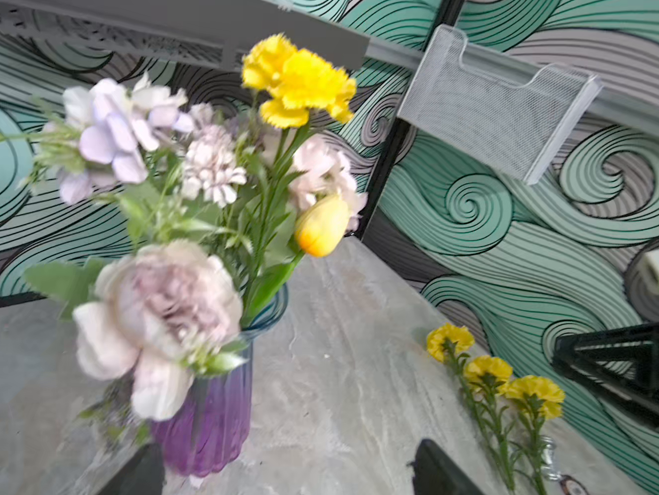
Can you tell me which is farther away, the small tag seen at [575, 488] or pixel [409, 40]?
pixel [409, 40]
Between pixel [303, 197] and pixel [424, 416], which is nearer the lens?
pixel [303, 197]
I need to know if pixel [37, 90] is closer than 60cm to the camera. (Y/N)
Y
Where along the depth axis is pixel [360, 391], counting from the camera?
50.1cm
